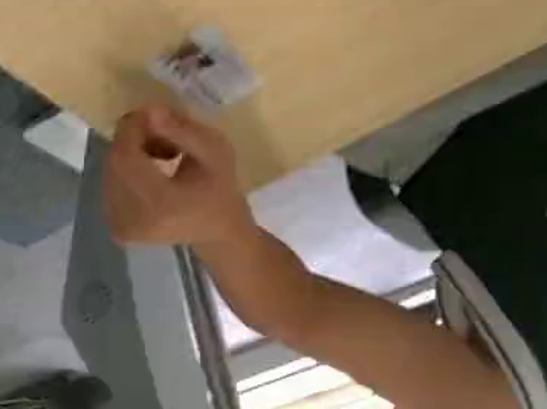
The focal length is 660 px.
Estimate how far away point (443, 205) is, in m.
0.825
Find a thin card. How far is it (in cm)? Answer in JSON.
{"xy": [207, 72], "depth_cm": 47.5}
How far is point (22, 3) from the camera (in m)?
0.389
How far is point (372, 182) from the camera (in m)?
0.908
